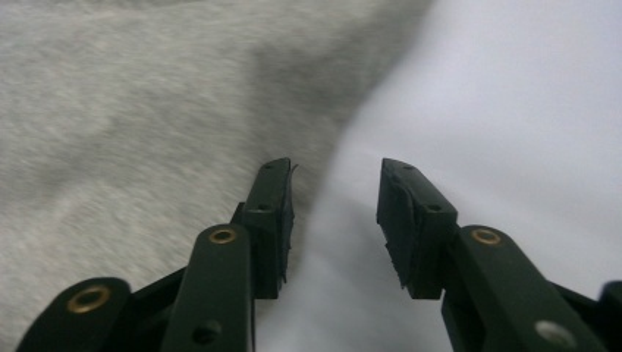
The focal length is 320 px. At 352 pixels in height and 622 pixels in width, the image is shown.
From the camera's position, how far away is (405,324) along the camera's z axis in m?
0.105

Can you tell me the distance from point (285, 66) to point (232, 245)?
107 mm

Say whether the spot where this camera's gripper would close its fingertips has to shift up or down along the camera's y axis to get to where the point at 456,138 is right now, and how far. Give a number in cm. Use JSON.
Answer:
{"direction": "up", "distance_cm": 2.1}

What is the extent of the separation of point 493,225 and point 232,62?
133 mm

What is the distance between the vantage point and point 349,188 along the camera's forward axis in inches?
4.91

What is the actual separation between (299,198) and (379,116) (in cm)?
4.9

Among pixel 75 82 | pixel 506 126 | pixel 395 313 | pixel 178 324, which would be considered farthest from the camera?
pixel 75 82

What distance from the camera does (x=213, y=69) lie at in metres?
0.154

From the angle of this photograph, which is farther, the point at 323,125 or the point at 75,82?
the point at 75,82

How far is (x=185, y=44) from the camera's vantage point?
0.531 ft

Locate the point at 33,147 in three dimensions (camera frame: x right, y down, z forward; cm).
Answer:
(-12.9, -1.3, 14.7)

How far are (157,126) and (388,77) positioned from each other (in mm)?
107

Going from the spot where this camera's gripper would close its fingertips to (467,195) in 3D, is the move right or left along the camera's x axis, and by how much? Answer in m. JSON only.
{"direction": "right", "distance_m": 0.050}

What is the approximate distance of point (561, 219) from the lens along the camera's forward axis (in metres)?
0.112

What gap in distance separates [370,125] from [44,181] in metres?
0.145

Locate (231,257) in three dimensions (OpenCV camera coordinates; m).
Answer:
(-0.016, 0.016, 0.062)

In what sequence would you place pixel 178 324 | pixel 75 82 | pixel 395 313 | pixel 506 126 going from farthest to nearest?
pixel 75 82 → pixel 506 126 → pixel 395 313 → pixel 178 324

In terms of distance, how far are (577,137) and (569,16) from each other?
0.206ft

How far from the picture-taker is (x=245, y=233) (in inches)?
2.73

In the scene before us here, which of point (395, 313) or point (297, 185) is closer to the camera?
point (395, 313)

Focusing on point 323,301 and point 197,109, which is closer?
point 323,301

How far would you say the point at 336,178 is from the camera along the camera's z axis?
0.127 meters

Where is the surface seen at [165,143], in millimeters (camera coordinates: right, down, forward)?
(-65, -15, 141)

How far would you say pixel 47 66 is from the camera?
0.166m

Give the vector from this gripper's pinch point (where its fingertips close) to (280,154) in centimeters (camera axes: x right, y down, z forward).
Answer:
(-2.1, -1.5, 2.1)

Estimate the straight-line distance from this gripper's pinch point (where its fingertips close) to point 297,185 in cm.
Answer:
2.1

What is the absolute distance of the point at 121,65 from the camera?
161mm
